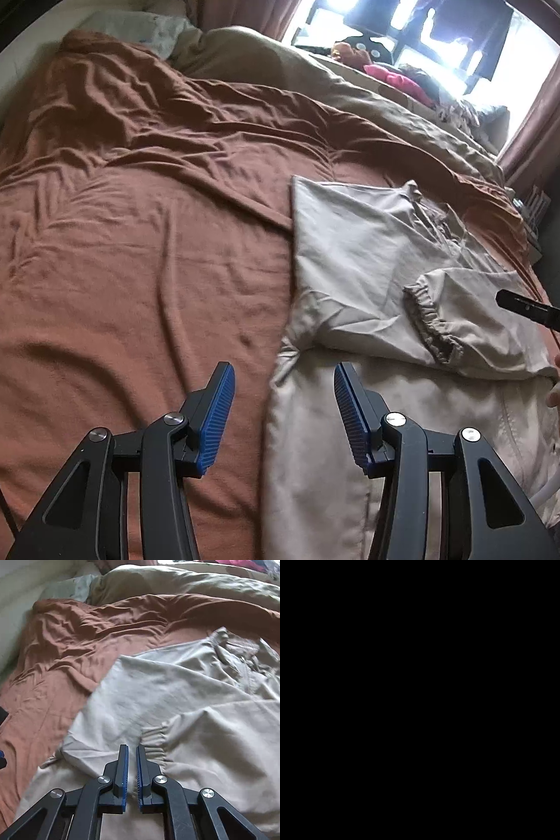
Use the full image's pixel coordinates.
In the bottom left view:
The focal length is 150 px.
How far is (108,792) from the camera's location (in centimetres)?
7.4

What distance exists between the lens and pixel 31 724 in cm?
36.4

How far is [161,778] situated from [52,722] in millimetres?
359

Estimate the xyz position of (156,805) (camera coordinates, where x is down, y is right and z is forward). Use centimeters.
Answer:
(5.5, 0.9, 6.8)

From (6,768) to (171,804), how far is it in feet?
1.484

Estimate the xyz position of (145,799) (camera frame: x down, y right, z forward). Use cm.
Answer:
(5.2, 0.3, 7.1)

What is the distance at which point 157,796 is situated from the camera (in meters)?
0.073

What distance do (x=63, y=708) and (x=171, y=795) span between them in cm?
38.1

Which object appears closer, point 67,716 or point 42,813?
point 42,813

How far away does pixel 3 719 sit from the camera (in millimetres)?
413

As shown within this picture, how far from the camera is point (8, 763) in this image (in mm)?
288

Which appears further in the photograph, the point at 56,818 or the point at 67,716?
the point at 67,716

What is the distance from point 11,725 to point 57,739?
0.811 feet

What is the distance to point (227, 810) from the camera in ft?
0.175

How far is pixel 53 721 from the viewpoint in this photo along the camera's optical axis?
0.351 m

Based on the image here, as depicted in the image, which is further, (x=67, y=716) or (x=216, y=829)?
(x=67, y=716)

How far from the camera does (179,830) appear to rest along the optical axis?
45mm
